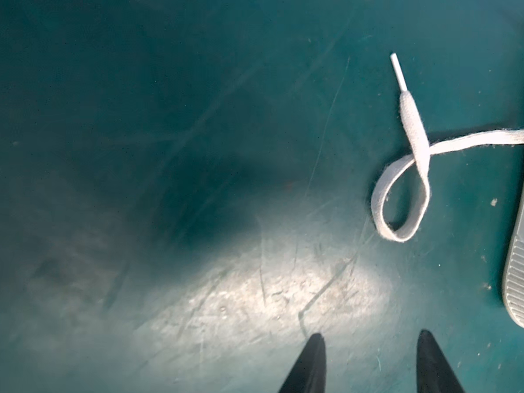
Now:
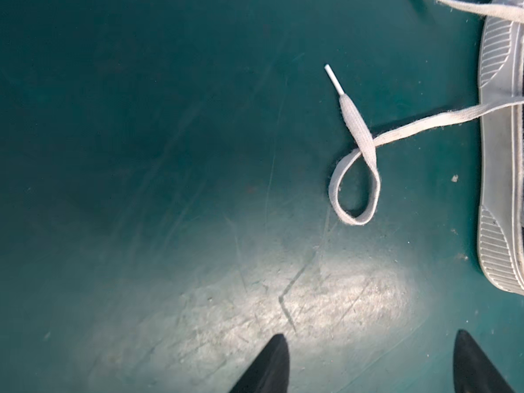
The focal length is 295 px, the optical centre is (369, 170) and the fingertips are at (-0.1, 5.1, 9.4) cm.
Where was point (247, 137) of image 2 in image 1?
[294, 122]
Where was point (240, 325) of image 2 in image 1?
[251, 341]
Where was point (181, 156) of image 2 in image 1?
[215, 132]
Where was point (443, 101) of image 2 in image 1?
[497, 117]
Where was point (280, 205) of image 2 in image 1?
[317, 207]
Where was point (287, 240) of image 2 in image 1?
[318, 248]
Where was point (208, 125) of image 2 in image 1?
[253, 99]
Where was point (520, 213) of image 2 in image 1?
out of view
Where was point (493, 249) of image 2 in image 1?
[523, 284]
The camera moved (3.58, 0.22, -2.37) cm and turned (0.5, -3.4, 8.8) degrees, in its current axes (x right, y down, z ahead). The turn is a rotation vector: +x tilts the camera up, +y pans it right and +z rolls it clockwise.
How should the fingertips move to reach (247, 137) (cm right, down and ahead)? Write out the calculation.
In image 1: (294, 122)
Lens distortion: small
Without the rotation = (294, 122) rotated by (-0.5, 3.4, -8.8) degrees = (306, 136)
Shift in x = 306 - 247 = 59 px
Pixels from centre = 306 - 369 = -63 px
Depth = (focal length * move right - pixels from centre * move ahead) / shift = (295 * 3.58 - (-63) * (-2.37)) / 59 = (1056.1 - 149.31) / 59 = 906.79 / 59 = 15.4 cm
Right of the camera = (x - centre x) * depth / focal length = (247 - 369) * 15.4 / 295 = -6.4 cm
Down from the camera = (y - centre y) * depth / focal length = (137 - 170) * 15.4 / 295 = -1.7 cm
From the fingertips = (right, down, depth) - fingertips = (-6.4, -1.7, 15.4) - (-0.1, 5.1, 9.4) = (-6.3, -6.8, 6.0) cm
Between the fingers? no
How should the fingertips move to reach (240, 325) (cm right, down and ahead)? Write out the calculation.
In image 1: (251, 341)
Lens distortion: small
Without the rotation = (251, 341) rotated by (-0.5, 3.4, -8.8) degrees = (297, 356)
Shift in x = 297 - 240 = 57 px
Pixels from centre = 297 - 369 = -72 px
Depth = (focal length * move right - pixels from centre * move ahead) / shift = (295 * 3.58 - (-72) * (-2.37)) / 57 = (1056.1 - 170.64) / 57 = 885.46 / 57 = 15.5 cm
Right of the camera ~ -6.8 cm
Down from the camera ~ 7.6 cm
From the fingertips = (right, down, depth) - fingertips = (-6.8, 7.6, 15.5) - (-0.1, 5.1, 9.4) = (-6.7, 2.5, 6.1) cm
Between the fingers? no
